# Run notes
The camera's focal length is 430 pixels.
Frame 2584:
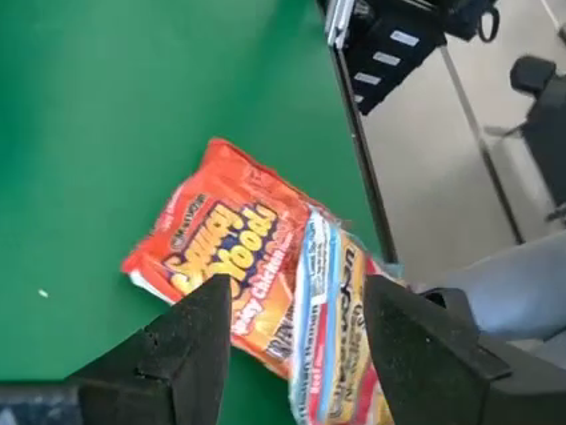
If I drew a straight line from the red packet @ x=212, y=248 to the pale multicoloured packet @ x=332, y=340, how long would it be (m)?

0.088 m

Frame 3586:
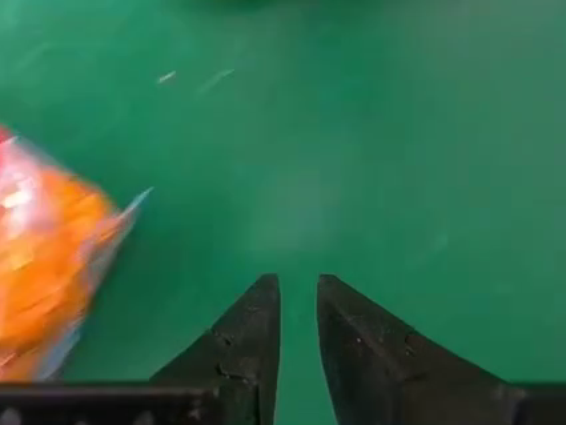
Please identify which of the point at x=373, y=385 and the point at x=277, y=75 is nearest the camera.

the point at x=373, y=385

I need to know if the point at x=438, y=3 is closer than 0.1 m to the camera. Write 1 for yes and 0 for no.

0

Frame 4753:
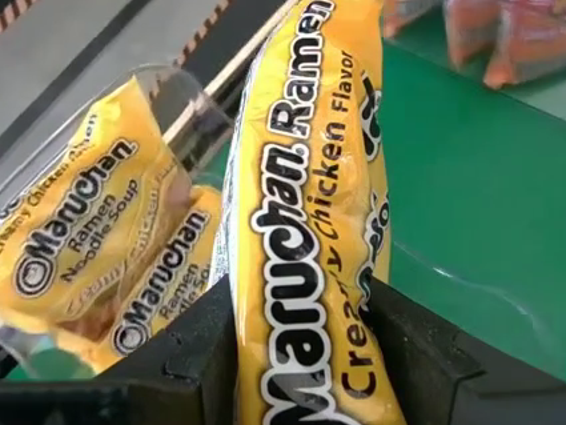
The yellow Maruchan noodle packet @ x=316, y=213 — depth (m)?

0.087 m

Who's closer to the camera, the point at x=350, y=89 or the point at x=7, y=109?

the point at x=350, y=89

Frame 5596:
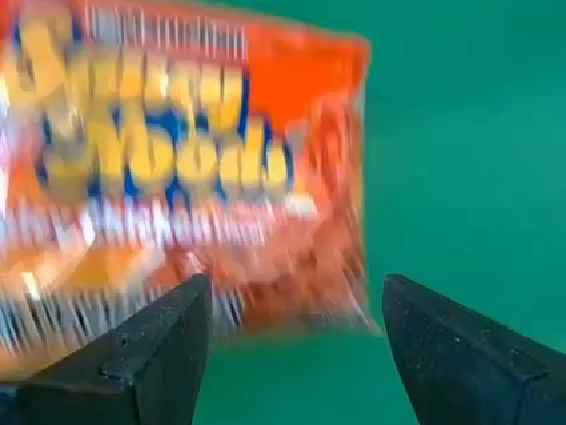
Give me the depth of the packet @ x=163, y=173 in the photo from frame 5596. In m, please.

0.133 m

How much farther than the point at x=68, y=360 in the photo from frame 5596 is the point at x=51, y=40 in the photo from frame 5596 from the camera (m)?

0.060 m

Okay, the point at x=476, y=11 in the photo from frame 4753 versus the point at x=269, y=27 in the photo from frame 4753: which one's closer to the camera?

the point at x=476, y=11 in the photo from frame 4753

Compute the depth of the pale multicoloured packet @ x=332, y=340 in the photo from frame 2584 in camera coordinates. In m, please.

0.222 m

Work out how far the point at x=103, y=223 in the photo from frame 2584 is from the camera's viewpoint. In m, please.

0.268 m

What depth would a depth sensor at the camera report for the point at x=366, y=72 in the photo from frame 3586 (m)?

0.193 m

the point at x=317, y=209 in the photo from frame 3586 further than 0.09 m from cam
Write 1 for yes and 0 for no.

1

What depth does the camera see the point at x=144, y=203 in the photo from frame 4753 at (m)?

0.248 m

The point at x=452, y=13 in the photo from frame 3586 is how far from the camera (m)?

0.199 m

